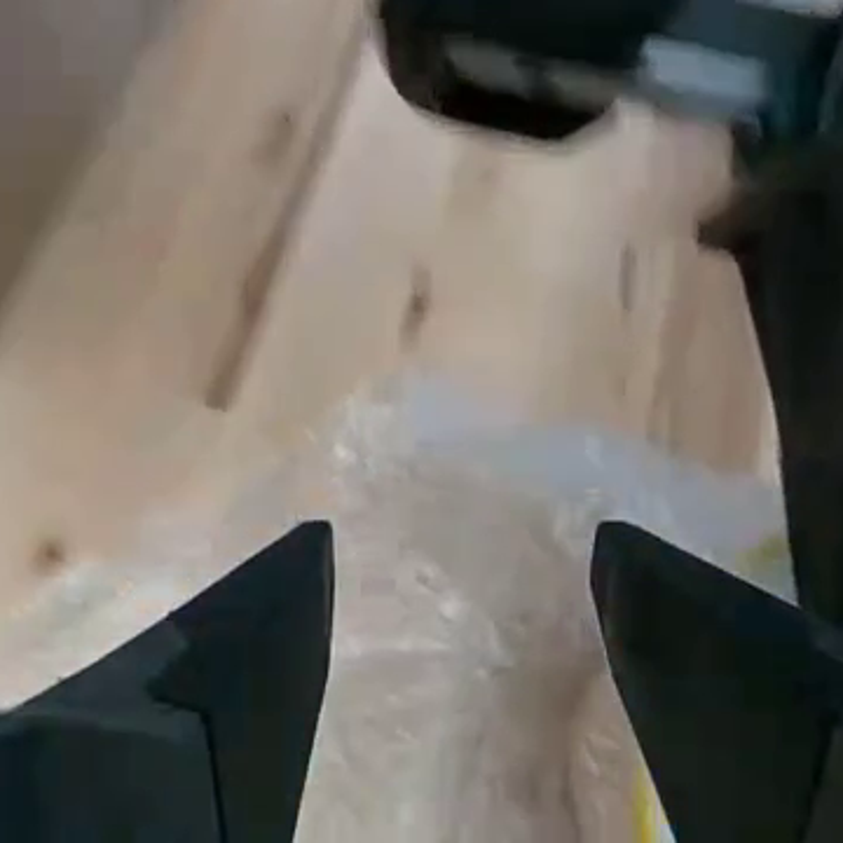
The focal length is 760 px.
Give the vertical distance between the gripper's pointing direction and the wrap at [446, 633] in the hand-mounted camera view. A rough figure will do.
81mm down

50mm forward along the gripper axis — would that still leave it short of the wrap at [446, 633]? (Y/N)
Y

